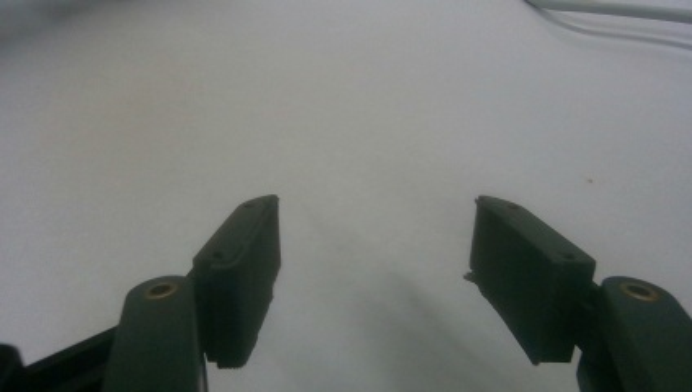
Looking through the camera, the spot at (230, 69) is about 0.232 meters away.
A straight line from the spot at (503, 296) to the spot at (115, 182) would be 0.184 meters long.
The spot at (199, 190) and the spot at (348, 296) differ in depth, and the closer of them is the spot at (348, 296).
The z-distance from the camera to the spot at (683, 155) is 0.170 meters.
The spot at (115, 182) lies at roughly 0.179 meters from the camera.
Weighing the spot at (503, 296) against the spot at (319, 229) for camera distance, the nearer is the spot at (503, 296).
